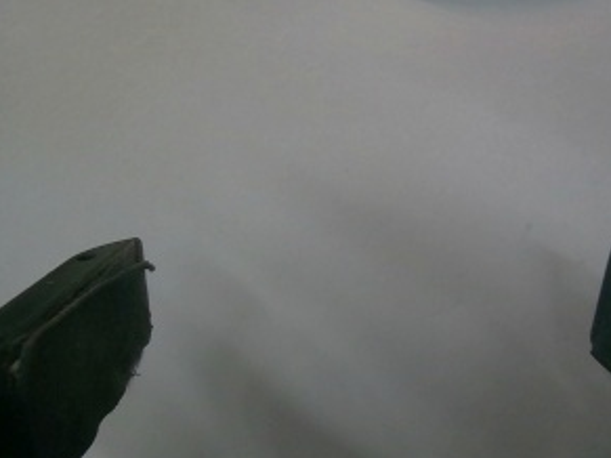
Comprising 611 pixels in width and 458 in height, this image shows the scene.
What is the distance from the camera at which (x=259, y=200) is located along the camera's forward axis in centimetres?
14.8

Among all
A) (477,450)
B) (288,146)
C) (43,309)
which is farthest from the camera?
(288,146)

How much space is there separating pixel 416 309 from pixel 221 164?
0.272ft

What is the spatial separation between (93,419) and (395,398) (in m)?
0.068

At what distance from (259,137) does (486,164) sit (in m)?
0.077

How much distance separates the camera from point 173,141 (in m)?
0.169

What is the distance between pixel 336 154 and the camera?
153 millimetres

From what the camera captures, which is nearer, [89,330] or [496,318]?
[89,330]

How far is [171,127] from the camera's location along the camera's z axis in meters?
0.173

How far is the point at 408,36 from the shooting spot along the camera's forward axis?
0.179 metres

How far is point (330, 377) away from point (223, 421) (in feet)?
0.094

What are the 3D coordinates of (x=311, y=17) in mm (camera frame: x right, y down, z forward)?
(3, -91, 196)

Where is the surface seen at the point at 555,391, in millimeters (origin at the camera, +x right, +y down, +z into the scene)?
(58, 38, 104)

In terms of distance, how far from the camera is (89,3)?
0.231m

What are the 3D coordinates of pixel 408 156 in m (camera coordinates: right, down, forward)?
(0.034, -0.024, 0.148)

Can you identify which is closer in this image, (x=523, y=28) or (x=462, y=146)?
(x=462, y=146)

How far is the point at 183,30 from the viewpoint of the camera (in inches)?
8.09

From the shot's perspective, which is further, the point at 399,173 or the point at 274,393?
the point at 399,173

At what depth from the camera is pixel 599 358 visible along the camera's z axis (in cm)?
9.1

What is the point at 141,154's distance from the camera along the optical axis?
0.552ft

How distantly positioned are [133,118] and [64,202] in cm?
4.2

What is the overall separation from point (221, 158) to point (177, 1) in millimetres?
107

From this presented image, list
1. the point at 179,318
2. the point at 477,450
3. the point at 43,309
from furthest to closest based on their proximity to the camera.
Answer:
the point at 179,318
the point at 477,450
the point at 43,309
